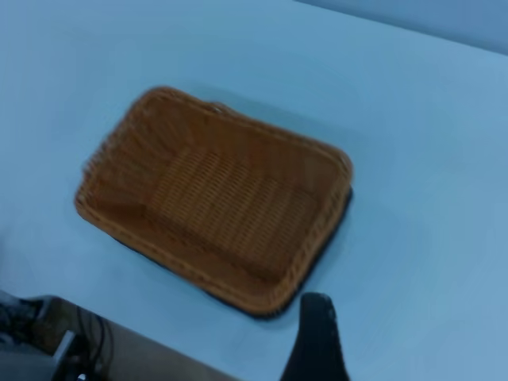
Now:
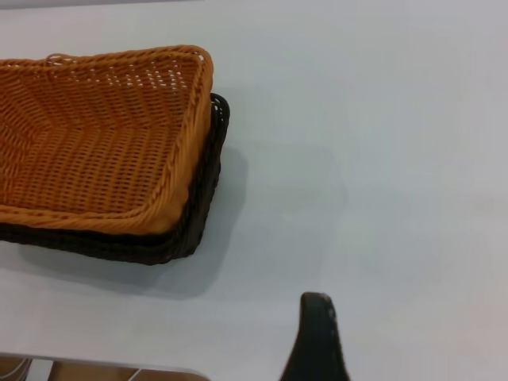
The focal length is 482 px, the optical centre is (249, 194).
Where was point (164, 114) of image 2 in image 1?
[293, 174]
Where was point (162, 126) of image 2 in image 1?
[288, 180]
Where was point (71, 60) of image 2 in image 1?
[230, 113]
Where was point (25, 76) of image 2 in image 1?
[185, 110]
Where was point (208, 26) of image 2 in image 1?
[355, 67]
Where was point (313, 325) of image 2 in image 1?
on the gripper
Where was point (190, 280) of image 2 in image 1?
[276, 324]
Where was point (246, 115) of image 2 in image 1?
[364, 180]
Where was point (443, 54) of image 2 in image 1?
out of view
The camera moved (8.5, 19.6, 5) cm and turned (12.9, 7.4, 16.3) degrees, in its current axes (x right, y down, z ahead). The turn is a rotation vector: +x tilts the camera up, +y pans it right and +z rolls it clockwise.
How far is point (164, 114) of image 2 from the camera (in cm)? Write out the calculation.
Same point in image 1: (293, 174)
Lens distortion: small
Corrected for the turn = (293, 174) rotated by (-12.9, -7.4, -16.3) degrees = (239, 279)
Shift in y = 279 − 114 = 165 px
Pixels from centre = 279 − 194 = 85 px
Depth = (focal length × move down − pixels from centre × move ahead) / shift = (482 × 19.6 − 85 × 5) / 165 = (9447.2 − 425) / 165 = 9022.2 / 165 = 54.7 cm
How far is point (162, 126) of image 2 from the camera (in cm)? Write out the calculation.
Same point in image 1: (288, 180)
Lens distortion: small
Corrected for the turn = (288, 180) rotated by (-12.9, -7.4, -16.3) degrees = (236, 287)
Shift in y = 287 − 126 = 161 px
Pixels from centre = 287 − 194 = 93 px
Depth = (focal length × move down − pixels from centre × move ahead) / shift = (482 × 19.6 − 93 × 5) / 161 = (9447.2 − 465) / 161 = 8982.2 / 161 = 55.8 cm
